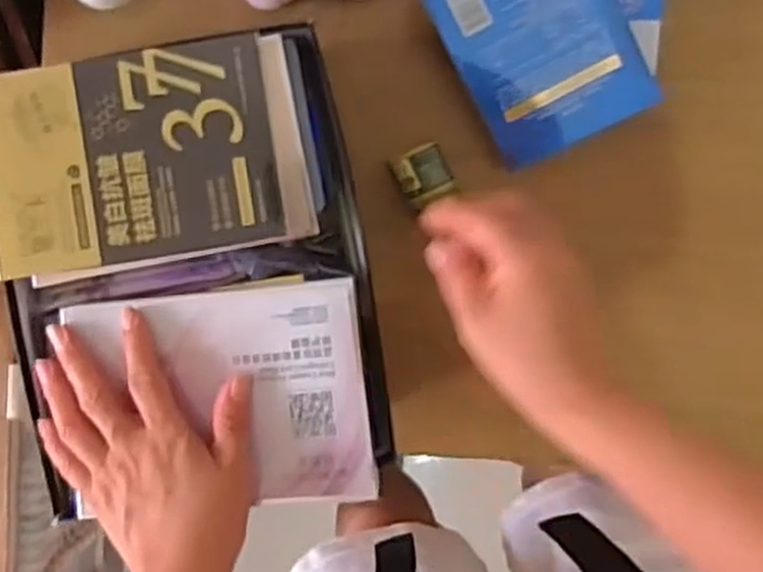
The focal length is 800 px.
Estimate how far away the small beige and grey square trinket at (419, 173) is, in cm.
59.2
